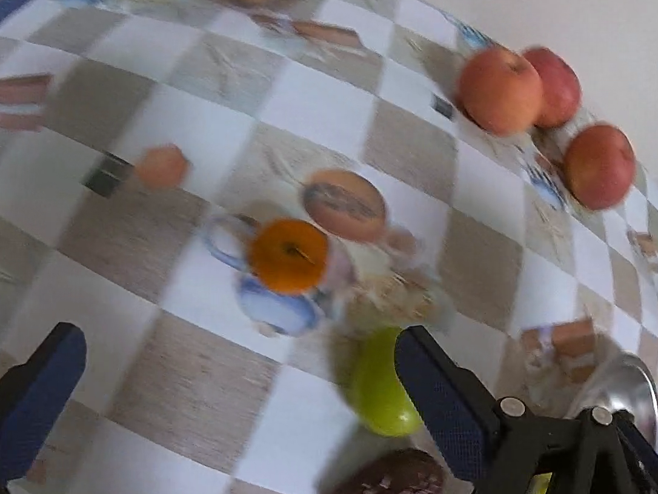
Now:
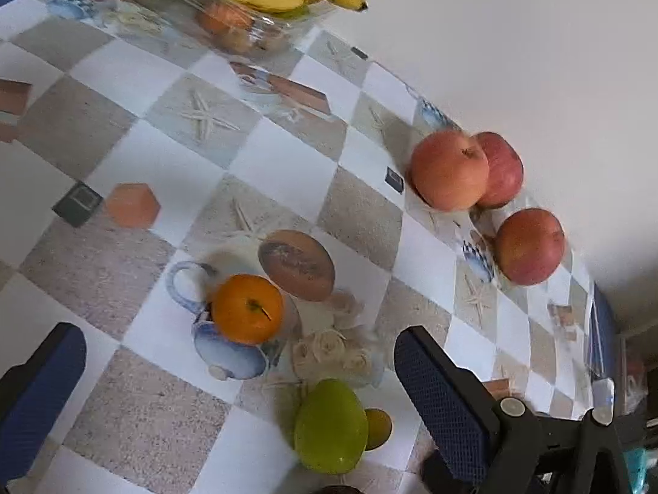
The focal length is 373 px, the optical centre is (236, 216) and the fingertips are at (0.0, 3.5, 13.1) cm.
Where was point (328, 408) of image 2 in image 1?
[385, 358]
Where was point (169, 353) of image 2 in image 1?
[211, 312]
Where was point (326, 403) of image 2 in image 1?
[383, 353]
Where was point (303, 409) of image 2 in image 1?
[360, 364]
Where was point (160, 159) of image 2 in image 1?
[185, 118]
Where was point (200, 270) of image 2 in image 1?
[238, 222]
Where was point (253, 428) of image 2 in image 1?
[307, 387]
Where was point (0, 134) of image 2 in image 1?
[27, 125]
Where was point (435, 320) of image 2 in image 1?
[505, 256]
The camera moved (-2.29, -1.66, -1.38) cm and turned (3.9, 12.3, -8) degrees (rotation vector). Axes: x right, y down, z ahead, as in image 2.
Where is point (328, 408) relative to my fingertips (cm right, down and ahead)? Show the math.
In image 1: (385, 358)
Lens distortion: significant, but it mostly cancels in the depth
Without the rotation = (385, 358) rotated by (-3.9, -12.3, 8) degrees = (280, 393)
Parallax in x = 280 − 328 = -48 px
Pixels from centre = 280 − 236 = 44 px
Depth = (focal length × move right − pixels from centre × move ahead) / parallax = (373 × (-2.29) − 44 × (-1.38)) / (-48) = (-854.17 − (-60.72)) / (-48) = -793.45 / (-48) = 16.5 cm
Right of the camera ≈ 4.6 cm
Down from the camera ≈ 9.6 cm
From the fingertips = (right, down, depth) − fingertips = (4.6, 9.6, 16.5) − (0.0, 3.5, 13.1) = (4.6, 6.1, 3.4) cm
Would closing now pinch that exact spot? no
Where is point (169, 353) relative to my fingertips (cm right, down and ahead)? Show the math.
In image 1: (211, 312)
Lens distortion: small
Without the rotation = (211, 312) rotated by (-3.9, -12.3, 8) degrees = (111, 334)
Parallax in x = 111 − 169 = -58 px
Pixels from centre = 111 − 236 = -125 px
Depth = (focal length × move right − pixels from centre × move ahead) / parallax = (373 × (-2.29) − (-125) × (-1.38)) / (-58) = (-854.17 − 172.5) / (-58) = -1026.67 / (-58) = 17.7 cm
Right of the camera ≈ -3.4 cm
Down from the camera ≈ 6.9 cm
From the fingertips = (right, down, depth) − fingertips = (-3.4, 6.9, 17.7) − (0.0, 3.5, 13.1) = (-3.4, 3.4, 4.6) cm
Would closing now pinch that exact spot? no
